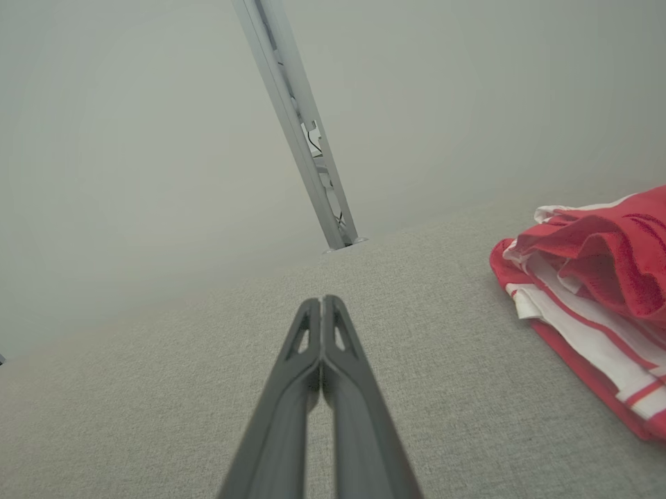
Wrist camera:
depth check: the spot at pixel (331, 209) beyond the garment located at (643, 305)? yes
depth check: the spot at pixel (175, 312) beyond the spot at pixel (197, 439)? yes
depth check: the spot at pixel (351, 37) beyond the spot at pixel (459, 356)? yes
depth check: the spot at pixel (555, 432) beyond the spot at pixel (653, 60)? no
